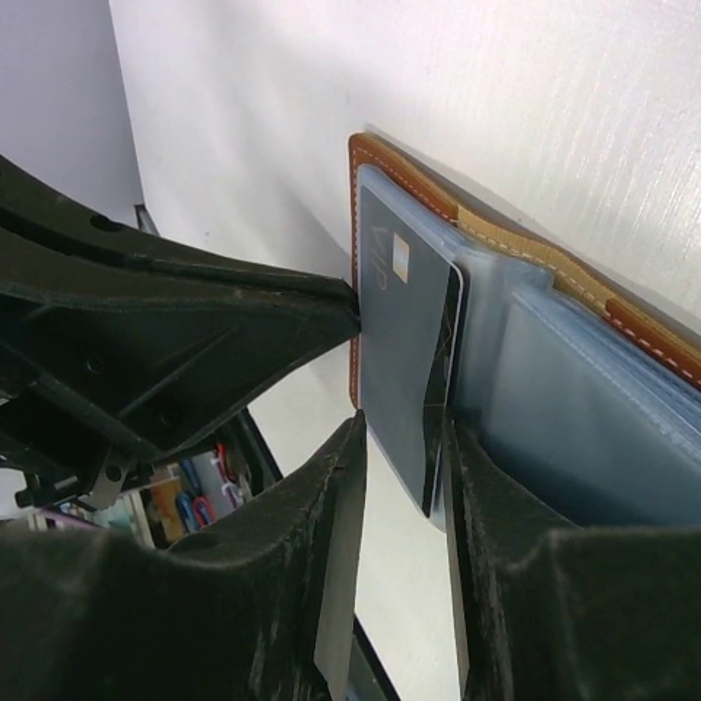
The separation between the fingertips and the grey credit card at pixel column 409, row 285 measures 37 millimetres.
